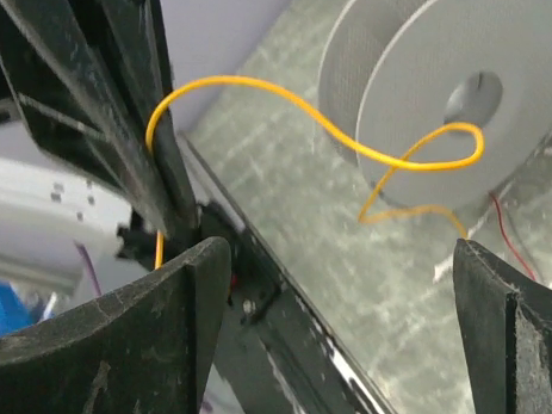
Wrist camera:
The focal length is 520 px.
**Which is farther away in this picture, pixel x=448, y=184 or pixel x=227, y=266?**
Seen from the camera, of pixel x=448, y=184 and pixel x=227, y=266 the further one is pixel x=448, y=184.

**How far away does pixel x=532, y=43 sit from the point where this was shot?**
From where the picture was taken, pixel x=532, y=43 is about 34.6 cm away.

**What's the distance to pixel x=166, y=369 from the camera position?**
In this image, the depth of pixel x=166, y=369 is roughly 10.7 cm.

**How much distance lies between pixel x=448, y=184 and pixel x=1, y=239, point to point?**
Taking depth into account, pixel x=448, y=184 and pixel x=1, y=239 are 68.5 cm apart.

